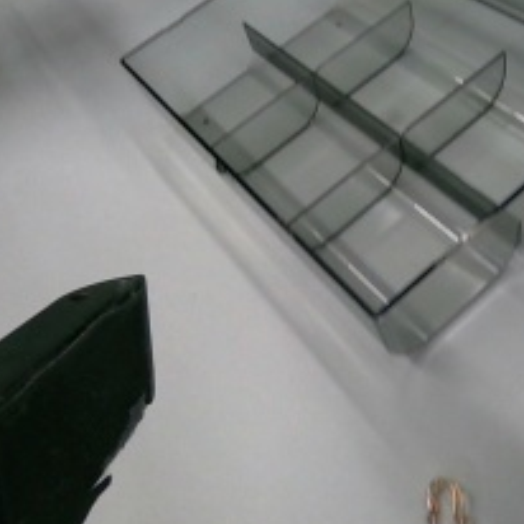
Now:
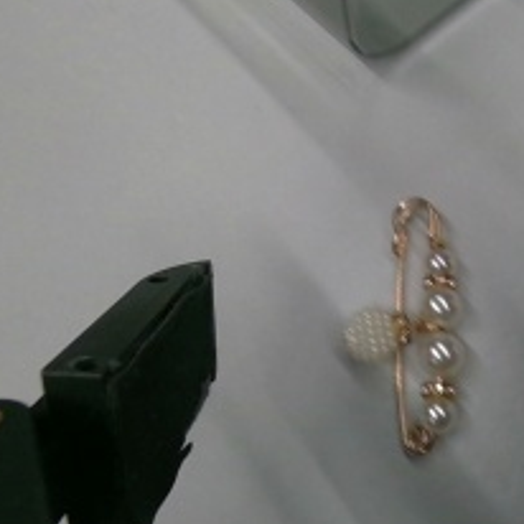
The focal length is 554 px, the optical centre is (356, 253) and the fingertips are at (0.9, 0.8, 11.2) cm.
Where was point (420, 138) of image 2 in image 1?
[447, 418]
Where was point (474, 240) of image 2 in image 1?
[494, 506]
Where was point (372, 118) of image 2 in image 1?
[408, 397]
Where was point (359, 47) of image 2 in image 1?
[398, 338]
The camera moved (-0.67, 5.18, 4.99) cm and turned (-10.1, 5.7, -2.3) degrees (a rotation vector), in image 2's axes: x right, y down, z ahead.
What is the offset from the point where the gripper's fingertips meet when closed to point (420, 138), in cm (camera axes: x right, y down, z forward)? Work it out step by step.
Same point in image 1: (447, 418)
Lens distortion: small
Corrected for the turn = (447, 418) rotated by (10.1, -5.7, 2.3) degrees = (384, 317)
Shift in y = 317 - 138 = 179 px
Pixels from centre = 317 - 253 = 64 px
Depth = (focal length * move down - pixels from centre * move ahead) / shift = (554 * 5.18 - 64 * 4.99) / 179 = (2869.72 - 319.36) / 179 = 2550.36 / 179 = 14.2 cm
Right of the camera = (x - centre x) * depth / focal length = (420 - 356) * 14.2 / 554 = 1.6 cm
Down from the camera = (y - centre y) * depth / focal length = (138 - 253) * 14.2 / 554 = -2.9 cm
Offset = (right, down, depth) - fingertips = (1.6, -2.9, 14.2) - (0.9, 0.8, 11.2) = (0.7, -3.7, 3.0) cm
Between the fingers? no
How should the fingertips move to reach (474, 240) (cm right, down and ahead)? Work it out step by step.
Same point in image 1: (494, 506)
Lens distortion: small
Corrected for the turn = (494, 506) rotated by (10.1, -5.7, 2.3) degrees = (423, 396)
Shift in y = 396 - 240 = 156 px
Pixels from centre = 396 - 253 = 143 px
Depth = (focal length * move down - pixels from centre * move ahead) / shift = (554 * 5.18 - 143 * 4.99) / 156 = (2869.72 - 713.57) / 156 = 2156.15 / 156 = 13.8 cm
Right of the camera = (x - centre x) * depth / focal length = (474 - 356) * 13.8 / 554 = 2.9 cm
Down from the camera = (y - centre y) * depth / focal length = (240 - 253) * 13.8 / 554 = -0.3 cm
Offset = (right, down, depth) - fingertips = (2.9, -0.3, 13.8) - (0.9, 0.8, 11.2) = (2.0, -1.1, 2.6) cm
Between the fingers? no
